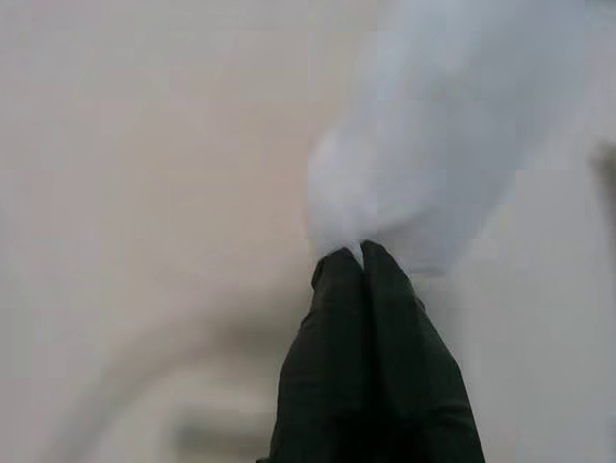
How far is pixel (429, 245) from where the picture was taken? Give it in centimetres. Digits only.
10.6
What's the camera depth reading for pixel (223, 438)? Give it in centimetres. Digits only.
12.7
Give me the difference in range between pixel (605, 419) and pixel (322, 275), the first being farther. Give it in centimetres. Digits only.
2.3
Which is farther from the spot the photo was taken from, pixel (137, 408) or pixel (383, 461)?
pixel (137, 408)
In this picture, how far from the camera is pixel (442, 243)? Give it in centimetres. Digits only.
10.7
